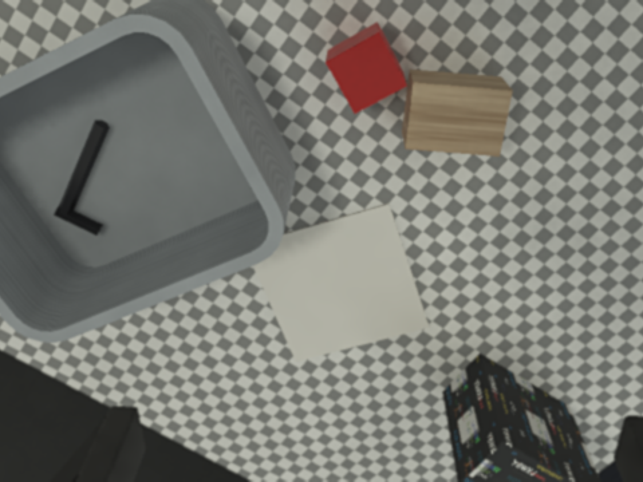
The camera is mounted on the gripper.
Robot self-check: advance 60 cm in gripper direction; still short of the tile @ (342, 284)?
no
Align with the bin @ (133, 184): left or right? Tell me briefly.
The answer is left.
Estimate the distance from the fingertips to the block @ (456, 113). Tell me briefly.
Around 27.8 cm to the block @ (456, 113).
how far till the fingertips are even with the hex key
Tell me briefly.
About 29.1 cm along the axis.
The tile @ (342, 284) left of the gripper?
yes
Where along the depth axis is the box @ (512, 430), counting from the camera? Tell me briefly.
Estimated at 42.8 cm.
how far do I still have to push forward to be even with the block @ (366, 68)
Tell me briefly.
That'd be 27.1 cm.
